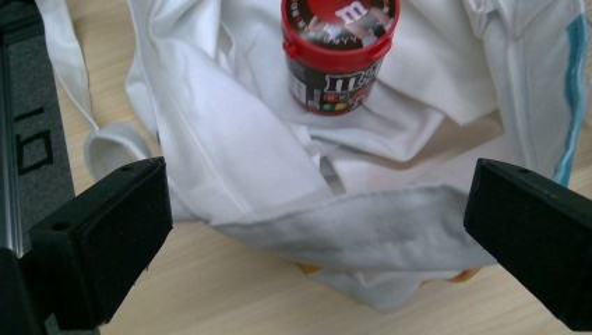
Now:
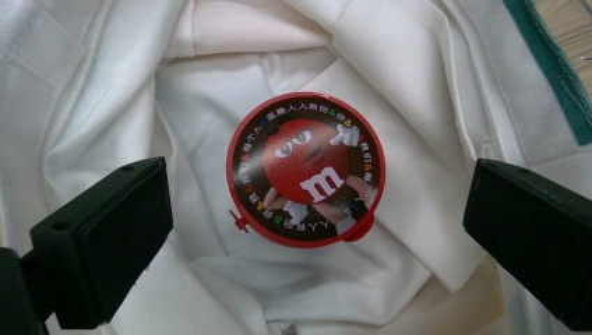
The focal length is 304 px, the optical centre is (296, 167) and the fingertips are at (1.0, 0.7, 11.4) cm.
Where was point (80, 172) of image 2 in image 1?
[174, 39]
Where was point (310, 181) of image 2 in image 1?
[343, 10]
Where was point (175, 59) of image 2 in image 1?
out of view
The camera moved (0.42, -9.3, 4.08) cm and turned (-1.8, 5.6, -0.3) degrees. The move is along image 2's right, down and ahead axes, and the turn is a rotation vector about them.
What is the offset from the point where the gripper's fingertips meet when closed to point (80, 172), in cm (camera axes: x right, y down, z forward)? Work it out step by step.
Match in image 1: (174, 39)
Lens distortion: small
Without the rotation = (174, 39) rotated by (1.8, -5.6, 0.3) degrees = (137, 21)
Parallax in y = 21 - 172 = -151 px
Pixels from centre = 21 - 167 = -146 px
Depth = (focal length * move down - pixels from centre * move ahead) / parallax = (304 * (-9.3) - (-146) * 4.08) / (-151) = (-2827.2 - (-595.68)) / (-151) = -2231.52 / (-151) = 14.8 cm
Right of the camera = (x - centre x) * depth / focal length = (80 - 296) * 14.8 / 304 = -10.5 cm
Down from the camera = (y - centre y) * depth / focal length = (172 - 167) * 14.8 / 304 = 0.2 cm
From the fingertips = (right, down, depth) - fingertips = (-10.5, 0.2, 14.8) - (1.0, 0.7, 11.4) = (-11.5, -0.5, 3.4) cm
Between the fingers? no
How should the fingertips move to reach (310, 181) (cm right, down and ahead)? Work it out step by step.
Match in image 1: (343, 10)
Lens distortion: small
Without the rotation = (343, 10) rotated by (1.8, -5.6, 0.3) degrees = (314, 0)
Parallax in y = 0 - 181 = -181 px
Pixels from centre = 0 - 167 = -167 px
Depth = (focal length * move down - pixels from centre * move ahead) / parallax = (304 * (-9.3) - (-167) * 4.08) / (-181) = (-2827.2 - (-681.36)) / (-181) = -2145.84 / (-181) = 11.9 cm
Right of the camera = (x - centre x) * depth / focal length = (310 - 296) * 11.9 / 304 = 0.5 cm
Down from the camera = (y - centre y) * depth / focal length = (181 - 167) * 11.9 / 304 = 0.5 cm
From the fingertips = (right, down, depth) - fingertips = (0.5, 0.5, 11.9) - (1.0, 0.7, 11.4) = (-0.5, -0.2, 0.5) cm
Between the fingers? maybe
